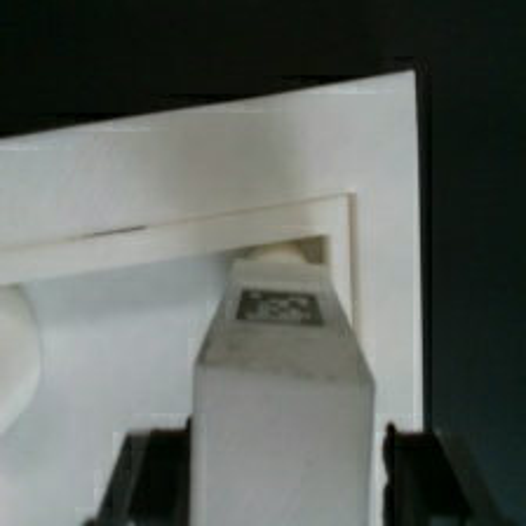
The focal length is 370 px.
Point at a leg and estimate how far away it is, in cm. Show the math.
Position in the image: (282, 376)
Opposite edges: (193, 386), (372, 386)
Size in pixels = 372 - 193 = 179 px
Actual size ≈ 2.9 cm
Distance = focal length × actual size / size in pixels = 370 × 2.9 / 179 = 6.0 cm
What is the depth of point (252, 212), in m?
0.125
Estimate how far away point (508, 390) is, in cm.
15.7
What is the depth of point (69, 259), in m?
0.126
